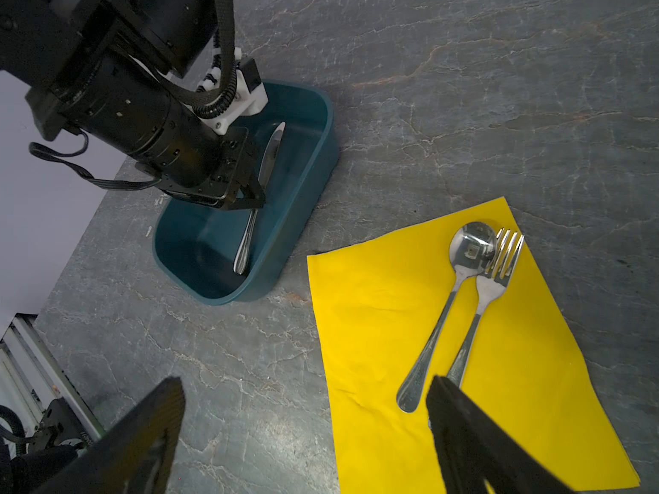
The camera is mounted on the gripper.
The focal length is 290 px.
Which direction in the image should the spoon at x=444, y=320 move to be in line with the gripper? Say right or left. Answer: left
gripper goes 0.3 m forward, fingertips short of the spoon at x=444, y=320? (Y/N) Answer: N
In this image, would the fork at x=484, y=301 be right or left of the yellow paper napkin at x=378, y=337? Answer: right
